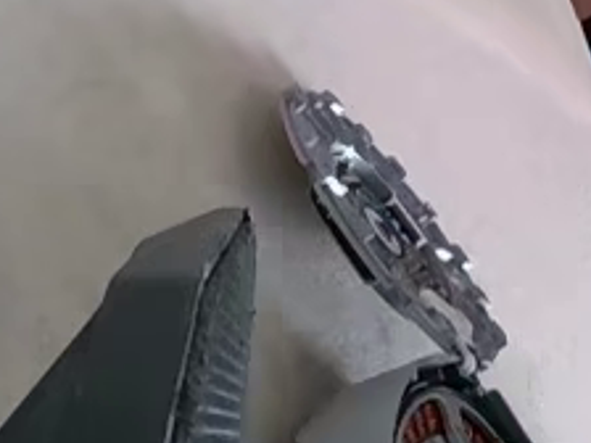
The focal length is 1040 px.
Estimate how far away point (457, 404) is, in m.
0.239
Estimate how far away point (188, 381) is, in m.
0.073
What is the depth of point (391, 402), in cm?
21.6
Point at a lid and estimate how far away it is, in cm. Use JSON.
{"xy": [386, 228], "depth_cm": 25.8}
